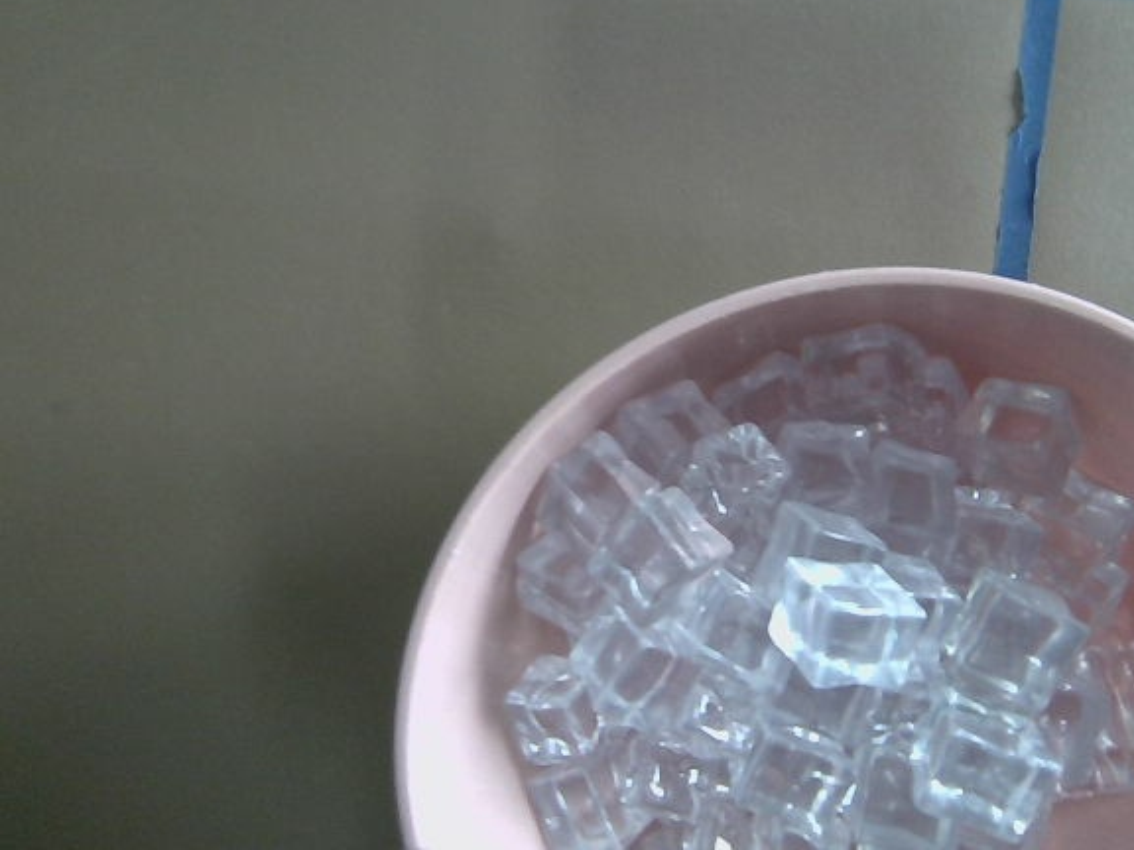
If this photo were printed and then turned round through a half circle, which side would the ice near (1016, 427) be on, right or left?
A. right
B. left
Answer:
B
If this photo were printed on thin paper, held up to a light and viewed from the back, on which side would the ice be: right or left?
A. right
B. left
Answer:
B
